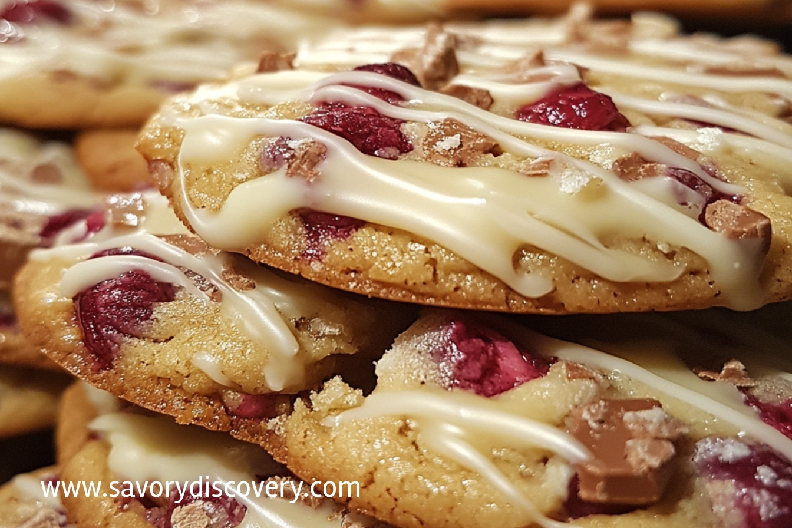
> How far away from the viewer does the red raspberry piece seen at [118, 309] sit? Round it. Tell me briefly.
It's roughly 5 inches from the lens.
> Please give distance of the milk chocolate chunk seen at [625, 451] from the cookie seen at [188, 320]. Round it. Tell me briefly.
The distance is about 2 inches.
